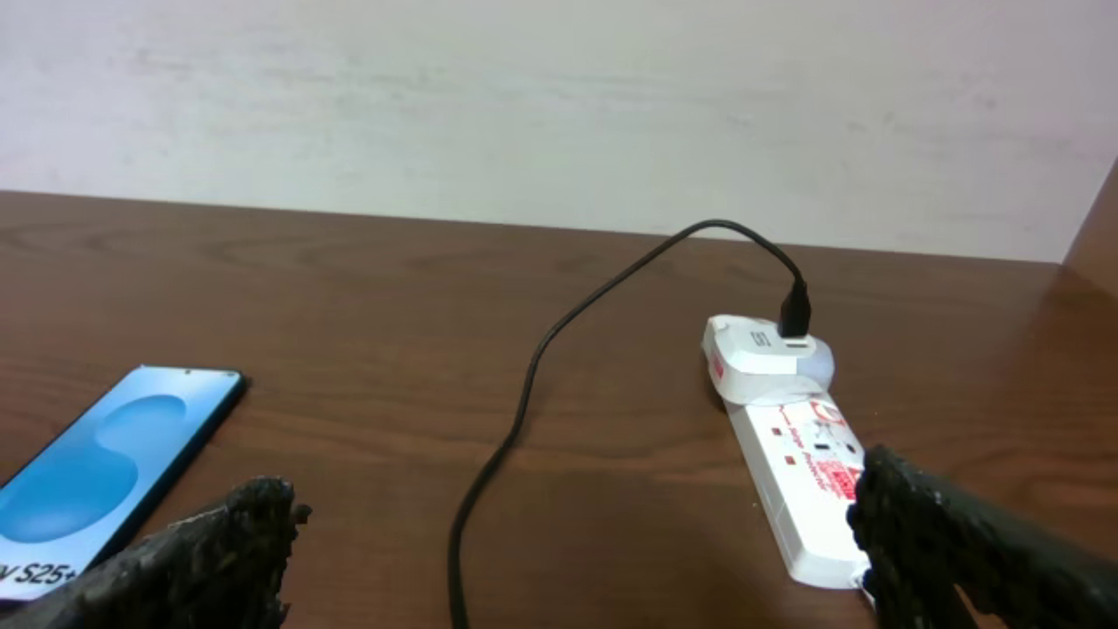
[request] If the arm slides the phone to the left in the image, does that move it toward or away from the power strip?
Options: away from | toward
[reply] away from
[request] Hit the power strip from its right side, as seen in the image: would it move toward the picture's middle?
Options: no | yes
[reply] yes
